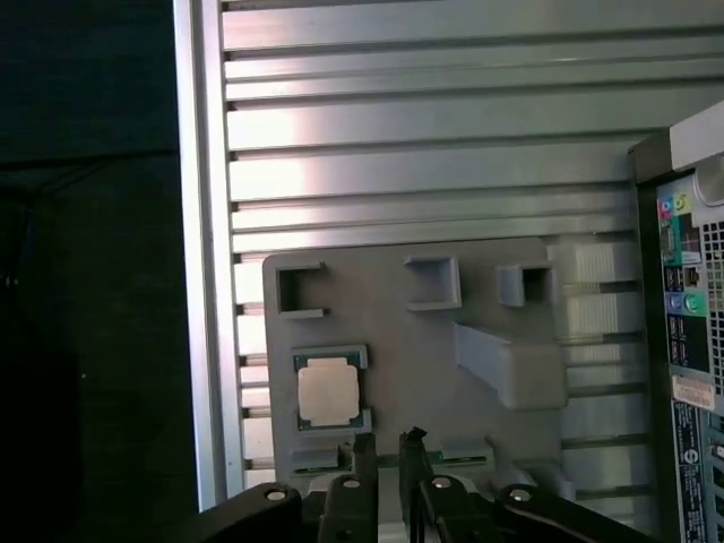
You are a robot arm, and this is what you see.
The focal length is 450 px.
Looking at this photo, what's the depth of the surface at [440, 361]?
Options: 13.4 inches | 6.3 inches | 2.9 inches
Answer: 13.4 inches
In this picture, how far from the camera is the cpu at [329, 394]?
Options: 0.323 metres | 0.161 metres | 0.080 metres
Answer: 0.323 metres
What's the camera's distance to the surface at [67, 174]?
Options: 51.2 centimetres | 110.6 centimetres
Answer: 110.6 centimetres
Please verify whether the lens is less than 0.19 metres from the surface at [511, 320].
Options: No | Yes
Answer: No
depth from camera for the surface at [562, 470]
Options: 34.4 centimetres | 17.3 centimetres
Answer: 34.4 centimetres
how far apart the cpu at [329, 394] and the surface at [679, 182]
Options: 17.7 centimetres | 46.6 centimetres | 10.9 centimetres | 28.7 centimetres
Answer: 28.7 centimetres
